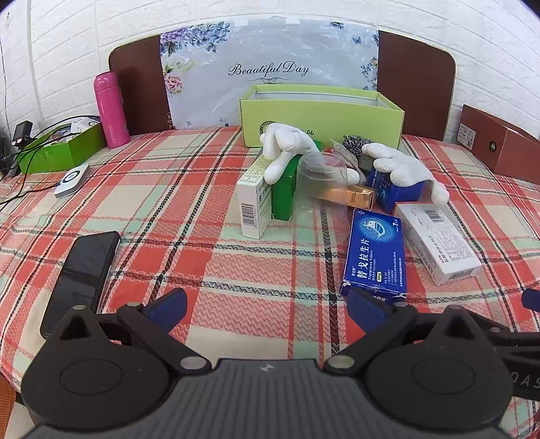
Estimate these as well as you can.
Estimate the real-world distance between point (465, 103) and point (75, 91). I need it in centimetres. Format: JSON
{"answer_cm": 109.7}
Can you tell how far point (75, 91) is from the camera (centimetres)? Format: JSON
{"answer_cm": 49.8}
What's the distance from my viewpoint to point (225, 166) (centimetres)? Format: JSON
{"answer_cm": 38.1}
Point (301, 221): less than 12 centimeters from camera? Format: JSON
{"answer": false}
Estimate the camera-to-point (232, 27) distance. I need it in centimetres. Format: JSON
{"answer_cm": 39.8}
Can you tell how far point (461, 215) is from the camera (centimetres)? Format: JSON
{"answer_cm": 28.2}
